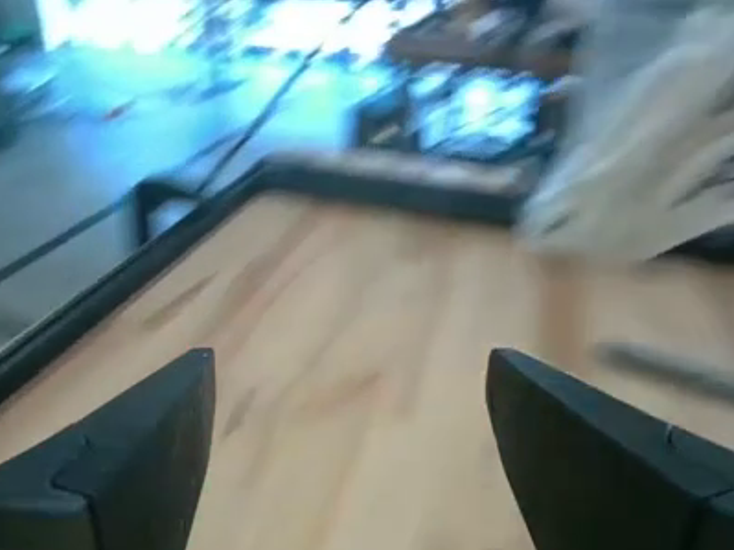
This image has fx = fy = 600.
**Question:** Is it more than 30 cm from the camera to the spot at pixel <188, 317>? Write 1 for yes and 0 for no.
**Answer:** 1

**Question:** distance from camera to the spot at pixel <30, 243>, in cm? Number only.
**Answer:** 232.5

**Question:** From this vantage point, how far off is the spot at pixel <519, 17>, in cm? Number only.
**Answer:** 183.8

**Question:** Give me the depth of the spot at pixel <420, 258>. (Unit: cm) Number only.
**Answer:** 58.0

